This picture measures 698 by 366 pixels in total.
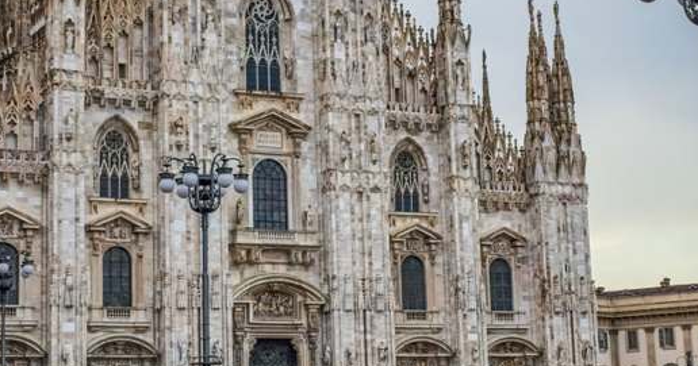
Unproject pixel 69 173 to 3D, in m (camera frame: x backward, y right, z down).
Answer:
(-53.07, -9.83, -0.33)

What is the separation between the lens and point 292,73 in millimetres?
58948

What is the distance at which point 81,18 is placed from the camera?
54639 millimetres

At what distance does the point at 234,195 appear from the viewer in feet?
185

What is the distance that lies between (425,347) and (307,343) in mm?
4940

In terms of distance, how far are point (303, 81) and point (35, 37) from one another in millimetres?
11053

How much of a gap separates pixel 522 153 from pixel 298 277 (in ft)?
39.1

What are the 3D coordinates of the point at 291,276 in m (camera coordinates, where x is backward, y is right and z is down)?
(-57.01, -2.17, 3.51)

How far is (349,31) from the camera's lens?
59294 millimetres

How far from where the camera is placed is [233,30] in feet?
190

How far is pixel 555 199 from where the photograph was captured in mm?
62161

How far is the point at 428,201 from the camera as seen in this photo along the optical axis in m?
60.8

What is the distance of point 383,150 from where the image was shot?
5895cm

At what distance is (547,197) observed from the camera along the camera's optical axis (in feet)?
203

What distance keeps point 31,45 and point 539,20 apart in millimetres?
20962

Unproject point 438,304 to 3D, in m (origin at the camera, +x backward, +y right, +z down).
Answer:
(-59.88, 3.55, 4.81)

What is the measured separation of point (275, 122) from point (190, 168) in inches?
914

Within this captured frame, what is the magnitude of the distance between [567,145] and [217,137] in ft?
51.3
